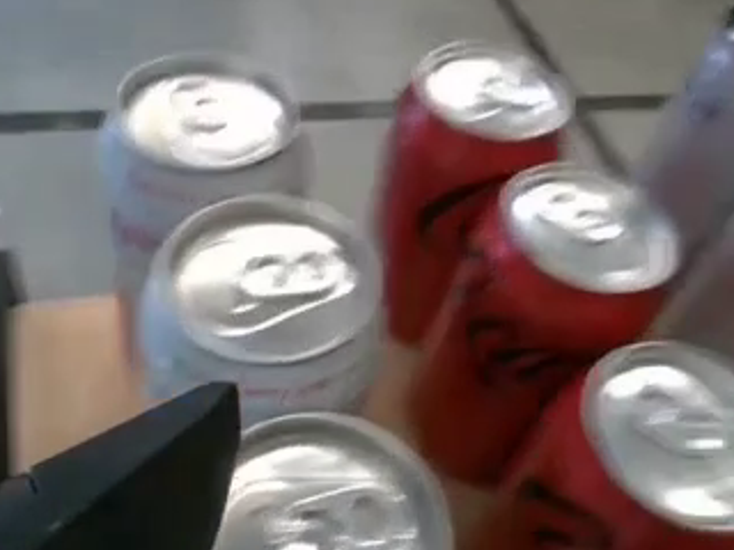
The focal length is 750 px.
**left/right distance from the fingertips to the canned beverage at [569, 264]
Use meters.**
0.029 meters right.

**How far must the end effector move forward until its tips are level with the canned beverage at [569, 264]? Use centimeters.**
10.7 centimeters.

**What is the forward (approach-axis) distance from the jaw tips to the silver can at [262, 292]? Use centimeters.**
7.8 centimeters.

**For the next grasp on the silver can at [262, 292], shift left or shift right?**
Left.

